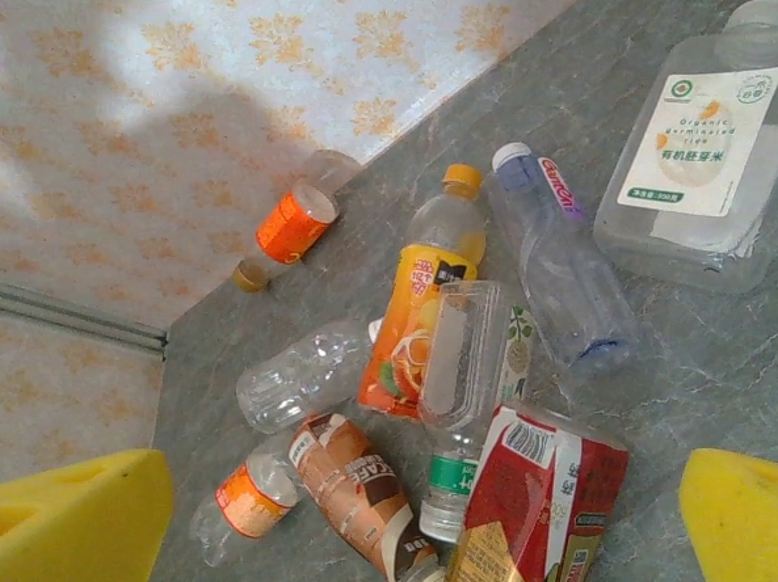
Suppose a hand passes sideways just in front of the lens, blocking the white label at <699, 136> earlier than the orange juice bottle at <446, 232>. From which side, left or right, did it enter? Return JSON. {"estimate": "right"}
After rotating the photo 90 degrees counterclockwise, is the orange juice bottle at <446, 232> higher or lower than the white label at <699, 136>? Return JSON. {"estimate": "lower"}
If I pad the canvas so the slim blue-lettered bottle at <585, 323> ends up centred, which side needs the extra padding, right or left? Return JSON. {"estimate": "right"}
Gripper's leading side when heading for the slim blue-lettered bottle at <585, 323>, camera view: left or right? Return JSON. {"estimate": "right"}
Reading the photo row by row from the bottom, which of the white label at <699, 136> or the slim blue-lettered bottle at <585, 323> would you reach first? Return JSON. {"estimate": "the slim blue-lettered bottle"}
